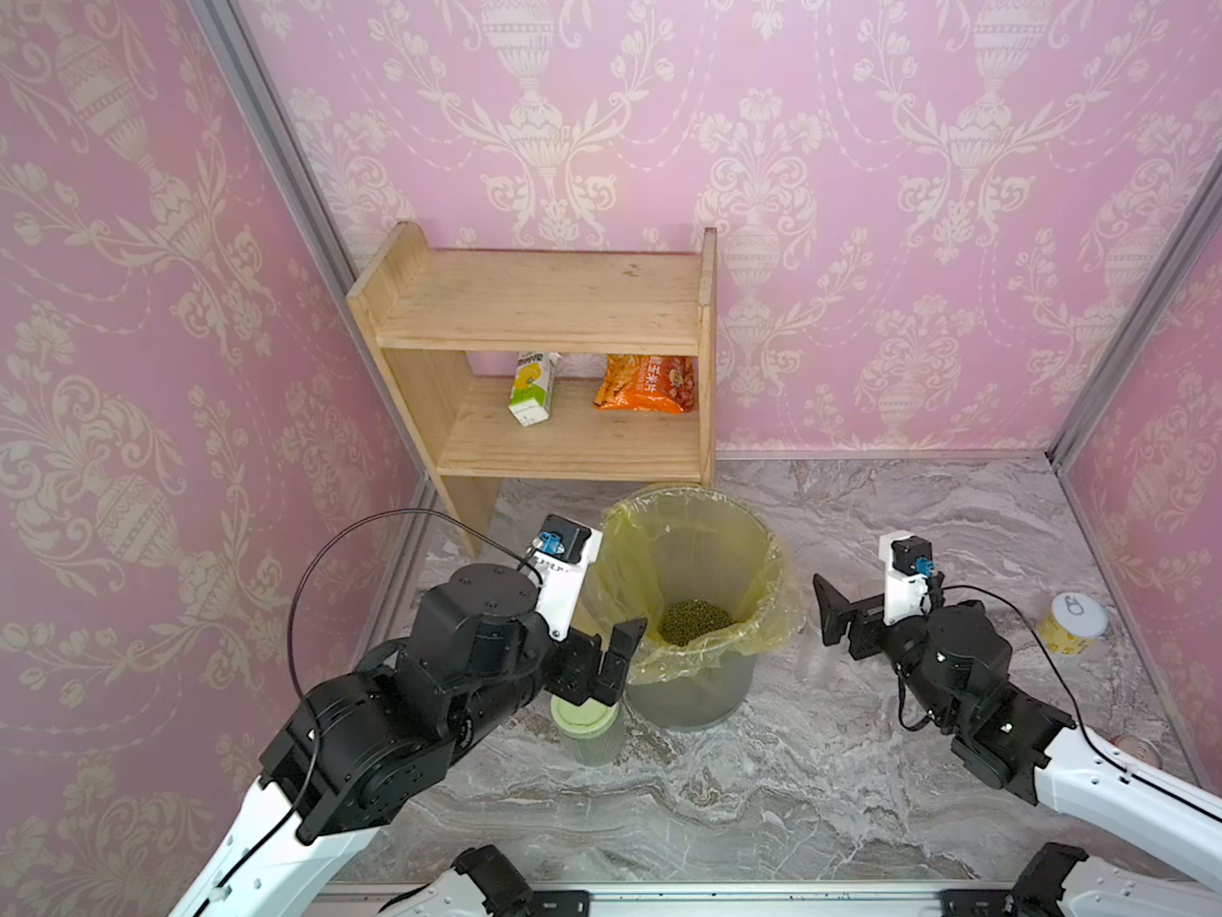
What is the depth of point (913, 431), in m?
1.23
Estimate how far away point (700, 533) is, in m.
0.87
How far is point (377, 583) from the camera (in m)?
1.10
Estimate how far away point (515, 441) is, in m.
0.96
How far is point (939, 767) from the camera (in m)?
0.87
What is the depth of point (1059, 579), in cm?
105.6
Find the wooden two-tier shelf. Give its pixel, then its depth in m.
(459, 426), 0.979 m
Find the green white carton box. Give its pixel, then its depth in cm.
(530, 401), 94.2 cm
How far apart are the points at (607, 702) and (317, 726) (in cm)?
22.1
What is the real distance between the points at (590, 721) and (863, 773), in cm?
36.7
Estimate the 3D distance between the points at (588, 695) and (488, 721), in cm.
10.1
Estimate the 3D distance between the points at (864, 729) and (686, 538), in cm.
36.0
